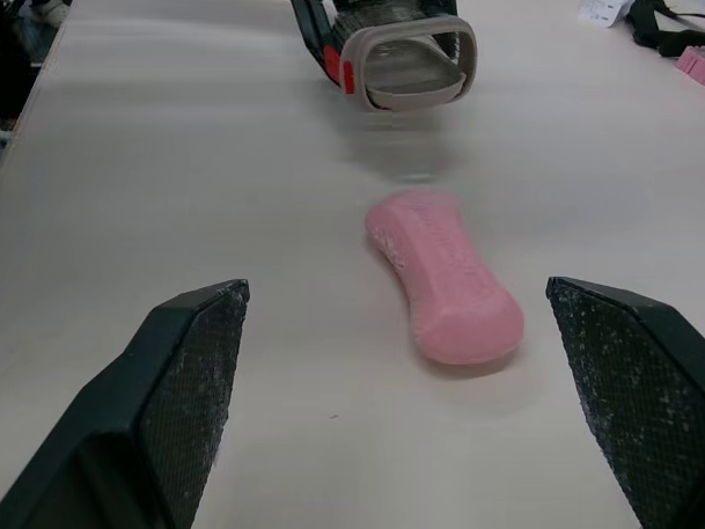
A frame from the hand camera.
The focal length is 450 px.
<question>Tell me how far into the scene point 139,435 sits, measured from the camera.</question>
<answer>Maybe 6 centimeters.</answer>
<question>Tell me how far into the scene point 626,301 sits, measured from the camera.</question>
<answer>Maybe 8 centimeters.</answer>
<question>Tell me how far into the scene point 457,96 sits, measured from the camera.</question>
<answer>Maybe 25 centimeters.</answer>
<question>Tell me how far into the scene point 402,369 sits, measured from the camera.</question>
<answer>Maybe 18 centimeters.</answer>
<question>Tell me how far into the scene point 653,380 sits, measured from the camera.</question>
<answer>Maybe 7 centimeters.</answer>
